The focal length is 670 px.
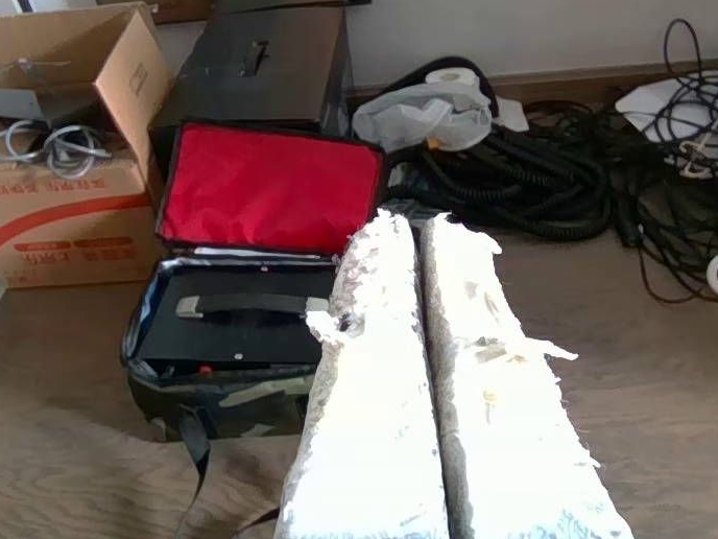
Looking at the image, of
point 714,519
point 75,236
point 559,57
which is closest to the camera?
point 714,519

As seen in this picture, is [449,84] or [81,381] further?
[449,84]

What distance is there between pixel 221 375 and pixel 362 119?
0.593 meters

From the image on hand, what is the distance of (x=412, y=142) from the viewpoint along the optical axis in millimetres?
1163

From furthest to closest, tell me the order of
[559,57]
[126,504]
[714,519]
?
[559,57]
[126,504]
[714,519]

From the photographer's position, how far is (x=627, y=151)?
1168 millimetres

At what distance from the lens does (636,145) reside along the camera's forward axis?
116.8cm

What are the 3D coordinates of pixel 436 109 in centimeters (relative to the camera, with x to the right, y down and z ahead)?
(12.8, -26.4, 112.4)

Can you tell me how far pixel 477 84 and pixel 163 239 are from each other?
672 millimetres

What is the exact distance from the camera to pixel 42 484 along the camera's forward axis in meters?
0.859

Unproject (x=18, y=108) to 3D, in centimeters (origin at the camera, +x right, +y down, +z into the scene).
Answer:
(-50.4, -23.8, 99.8)

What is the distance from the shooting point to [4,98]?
1.011m

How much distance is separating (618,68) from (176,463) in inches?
42.72

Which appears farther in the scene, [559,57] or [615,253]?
[559,57]

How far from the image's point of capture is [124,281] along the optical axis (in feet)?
3.655

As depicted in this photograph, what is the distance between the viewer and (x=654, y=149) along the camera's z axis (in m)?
1.140

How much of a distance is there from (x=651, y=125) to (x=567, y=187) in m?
0.201

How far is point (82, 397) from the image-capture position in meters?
0.952

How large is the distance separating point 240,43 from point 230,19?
0.104 m

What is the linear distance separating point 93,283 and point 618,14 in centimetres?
105.3

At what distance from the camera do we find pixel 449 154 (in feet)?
3.815

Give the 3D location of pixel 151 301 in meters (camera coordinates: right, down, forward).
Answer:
(-0.265, 0.041, 0.863)

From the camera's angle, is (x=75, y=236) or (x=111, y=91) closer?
(x=111, y=91)
